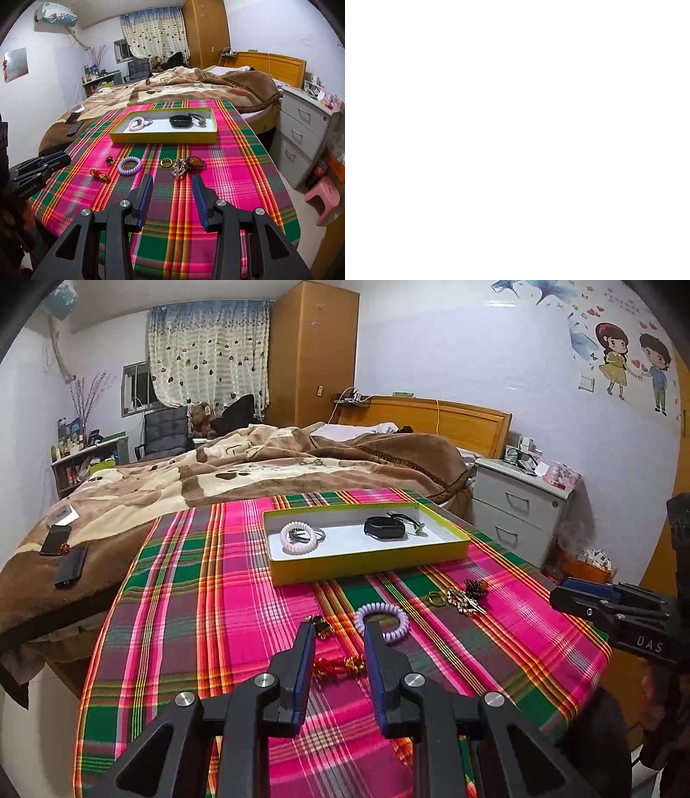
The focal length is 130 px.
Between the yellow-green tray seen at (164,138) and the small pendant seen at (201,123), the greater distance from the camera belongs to the small pendant.
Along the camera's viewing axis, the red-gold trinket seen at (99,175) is 24.8 cm out.
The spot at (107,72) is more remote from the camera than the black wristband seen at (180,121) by 190.7 cm.
